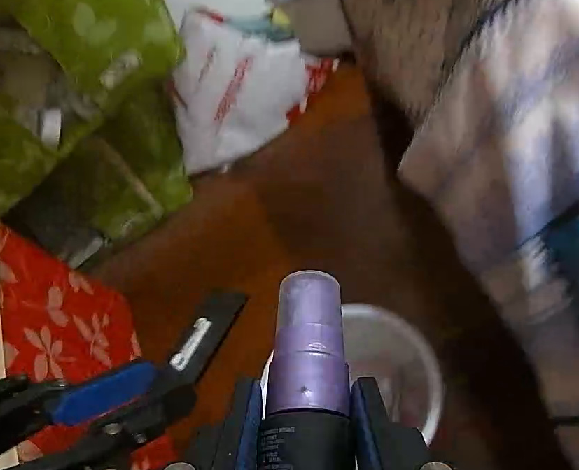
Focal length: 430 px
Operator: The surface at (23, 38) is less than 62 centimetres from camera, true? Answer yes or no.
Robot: yes
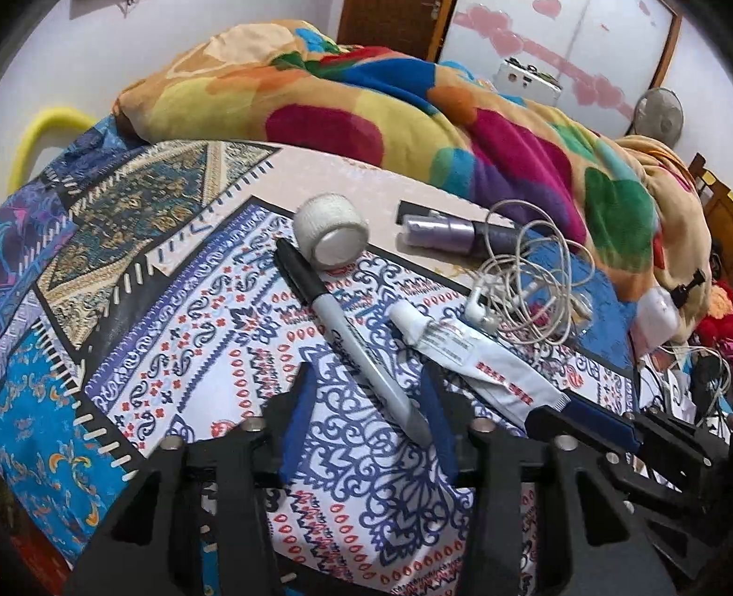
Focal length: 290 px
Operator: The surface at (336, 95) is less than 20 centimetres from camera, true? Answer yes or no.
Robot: no
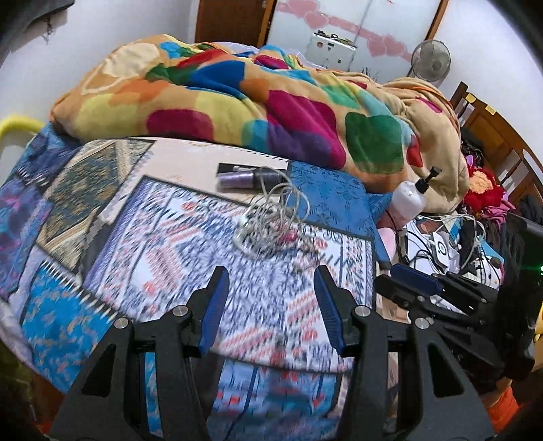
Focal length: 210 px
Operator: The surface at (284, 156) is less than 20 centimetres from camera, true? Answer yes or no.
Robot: no
